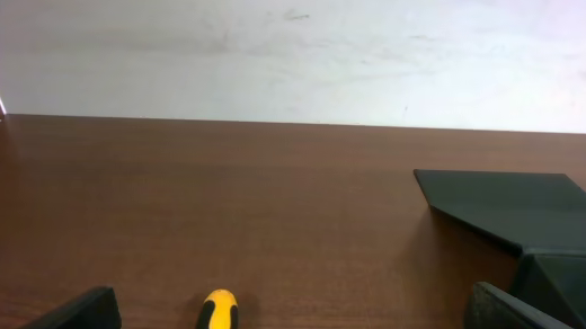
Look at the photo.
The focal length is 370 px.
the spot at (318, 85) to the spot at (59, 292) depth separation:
11.4 inches.
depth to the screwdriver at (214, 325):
9.7 inches.
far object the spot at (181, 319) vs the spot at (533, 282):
The spot at (181, 319).
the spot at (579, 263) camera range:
9.5 inches.
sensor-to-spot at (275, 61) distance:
22.9 inches.
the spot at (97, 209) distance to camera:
16.2 inches.
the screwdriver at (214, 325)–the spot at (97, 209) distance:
9.6 inches.
